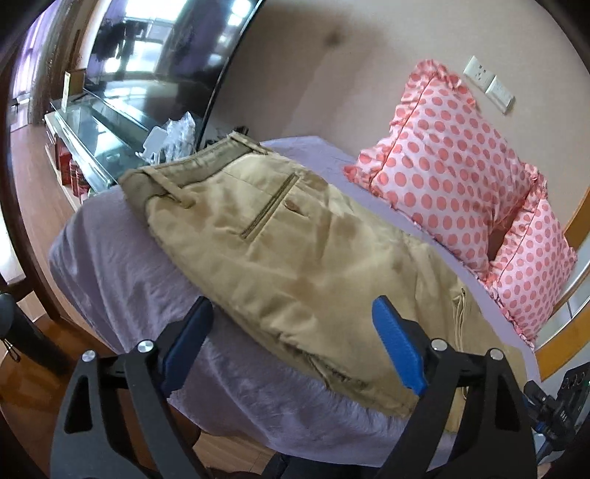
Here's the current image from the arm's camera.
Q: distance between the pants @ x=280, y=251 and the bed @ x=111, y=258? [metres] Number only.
0.117
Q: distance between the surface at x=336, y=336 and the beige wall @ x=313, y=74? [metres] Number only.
0.691
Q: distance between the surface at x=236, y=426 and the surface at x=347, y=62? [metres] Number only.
0.757
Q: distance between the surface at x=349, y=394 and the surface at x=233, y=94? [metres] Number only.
0.825
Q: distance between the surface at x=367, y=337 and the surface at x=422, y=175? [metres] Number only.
0.403
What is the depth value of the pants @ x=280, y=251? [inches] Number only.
6.3
